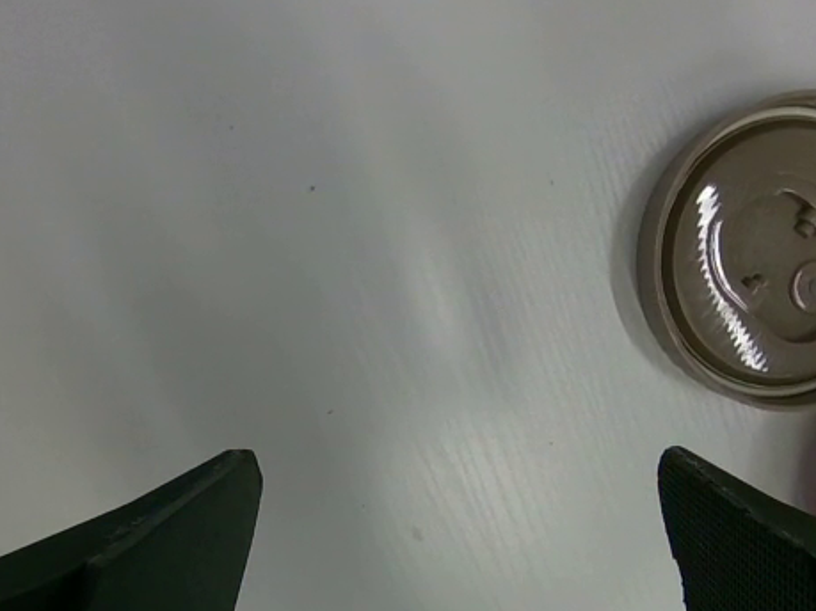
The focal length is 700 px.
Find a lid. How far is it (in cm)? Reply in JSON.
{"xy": [792, 261], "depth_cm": 26.3}
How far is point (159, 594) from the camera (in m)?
0.10
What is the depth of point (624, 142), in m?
0.25
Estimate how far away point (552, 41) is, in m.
0.24
